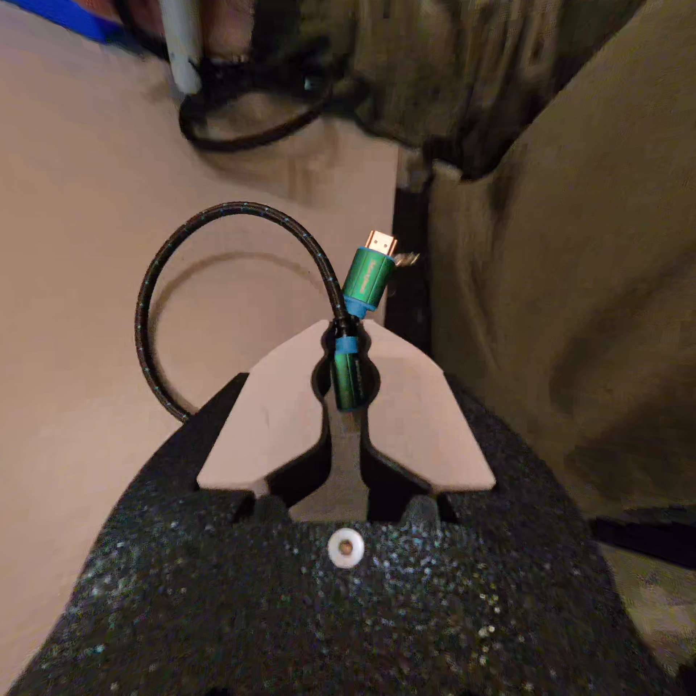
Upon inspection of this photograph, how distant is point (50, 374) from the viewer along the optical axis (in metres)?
0.166

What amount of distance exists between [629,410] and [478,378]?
8.2 cm

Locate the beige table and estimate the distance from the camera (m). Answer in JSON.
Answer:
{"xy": [75, 226], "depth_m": 0.189}

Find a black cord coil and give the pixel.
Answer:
[256,128]

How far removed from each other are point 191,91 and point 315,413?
27.7 cm

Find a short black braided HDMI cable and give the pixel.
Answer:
[143,301]

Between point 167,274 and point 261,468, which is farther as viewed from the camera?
point 167,274

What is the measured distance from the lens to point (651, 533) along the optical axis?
0.329 metres

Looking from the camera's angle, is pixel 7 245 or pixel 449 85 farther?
pixel 449 85

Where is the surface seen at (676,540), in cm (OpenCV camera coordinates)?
(34.7, 20.3, 30.8)

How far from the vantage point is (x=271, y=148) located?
0.817 feet

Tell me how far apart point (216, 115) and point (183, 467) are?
288 mm

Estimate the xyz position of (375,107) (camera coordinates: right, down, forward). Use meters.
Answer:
(0.024, -0.218, 0.264)

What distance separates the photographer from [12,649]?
13.5cm

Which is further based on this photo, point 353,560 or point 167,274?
point 167,274

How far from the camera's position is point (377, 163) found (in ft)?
0.923

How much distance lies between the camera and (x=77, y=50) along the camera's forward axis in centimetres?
21.8

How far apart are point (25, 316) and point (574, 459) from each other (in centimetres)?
35.9

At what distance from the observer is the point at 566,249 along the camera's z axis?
0.181 m

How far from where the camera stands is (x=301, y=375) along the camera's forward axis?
0.093 m
